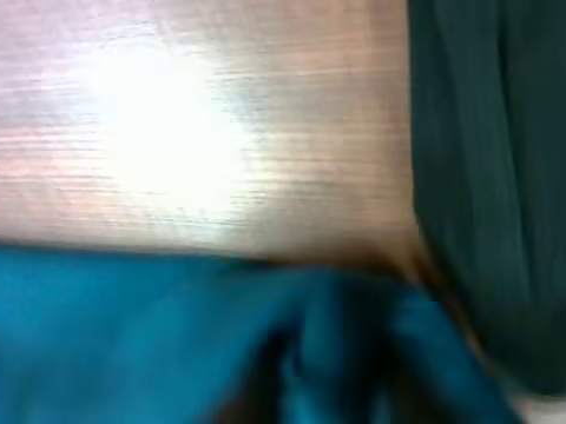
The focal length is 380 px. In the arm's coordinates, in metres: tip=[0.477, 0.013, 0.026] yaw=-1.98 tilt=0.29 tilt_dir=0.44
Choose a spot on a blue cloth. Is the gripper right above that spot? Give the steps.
Blue cloth: pixel (116, 337)
Where the gripper would land: (362, 291)
Error right in the picture ~ -0.103 m
Error up in the picture ~ -0.033 m
Picture right, in the arm's axes = (cos(yaw), sin(yaw)) = (cos(-1.98), sin(-1.98)) = (-0.398, -0.917)
Picture up, in the arm's axes = (-sin(yaw), cos(yaw)) = (0.917, -0.398)
Move = error right * picture right + error up * picture up = -0.103 * (-0.398, -0.917) + (-0.033) * (0.917, -0.398) = (0.011, 0.108) m
Goal = tip + move = (0.477, 0.013) + (0.011, 0.108) = (0.488, 0.121) m
Length of the move = sqrt(0.011**2 + 0.108**2) = 0.109 m
Lined up (within 0.02 m)? 0.109 >= 0.02, so no
